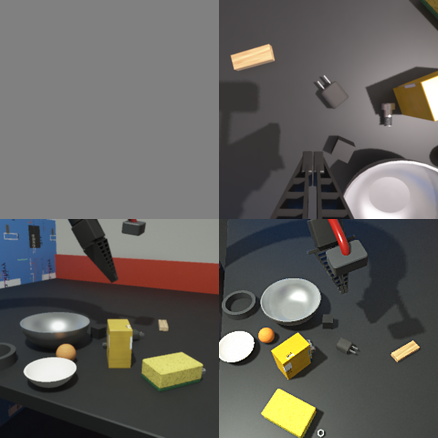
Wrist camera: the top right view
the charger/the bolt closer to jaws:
the charger
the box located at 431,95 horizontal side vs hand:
right
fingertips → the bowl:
24 centimetres
